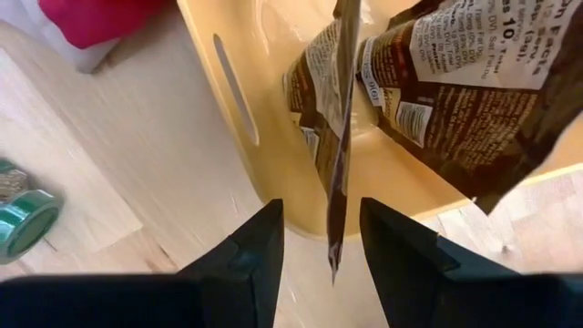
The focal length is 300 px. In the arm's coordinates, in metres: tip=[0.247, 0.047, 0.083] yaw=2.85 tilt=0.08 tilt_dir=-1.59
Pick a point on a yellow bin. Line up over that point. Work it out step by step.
Yellow bin: at (251, 35)
Where the gripper would land: (312, 163)
Offset right in the image ~ -0.035 m
Offset up in the image ~ 0.072 m
Image right, in the arm's axes = (cos(yaw), sin(yaw)) = (cos(2.85), sin(2.85)) = (-0.958, 0.287)
Image up, in the arm's axes = (-sin(yaw), cos(yaw)) = (-0.287, -0.958)
Move = offset right * image right + offset up * image up = -0.035 * (-0.958, 0.287) + 0.072 * (-0.287, -0.958) = (0.013, -0.079) m
Goal = tip + move = (0.247, 0.047) + (0.013, -0.079) = (0.260, -0.032) m
Length of the move = sqrt(0.013**2 + (-0.079)**2) = 0.080 m
Lined up before moving (within 0.02 m)? 0.080 >= 0.02, so no
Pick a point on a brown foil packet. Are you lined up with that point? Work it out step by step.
Brown foil packet: at (470, 68)
Where the gripper would land: (312, 163)
Offset right in the image ~ 0.054 m
Offset up in the image ~ 0.052 m
Image right, in the arm's axes = (cos(yaw), sin(yaw)) = (cos(2.85), sin(2.85)) = (-0.958, 0.287)
Image up, in the arm's axes = (-sin(yaw), cos(yaw)) = (-0.287, -0.958)
Move = offset right * image right + offset up * image up = 0.054 * (-0.958, 0.287) + 0.052 * (-0.287, -0.958) = (-0.067, -0.034) m
Goal = tip + move = (0.247, 0.047) + (-0.067, -0.034) = (0.180, 0.013) m
Length of the move = sqrt((-0.067)**2 + (-0.034)**2) = 0.075 m
Lined up (within 0.02 m)? 0.075 >= 0.02, so no
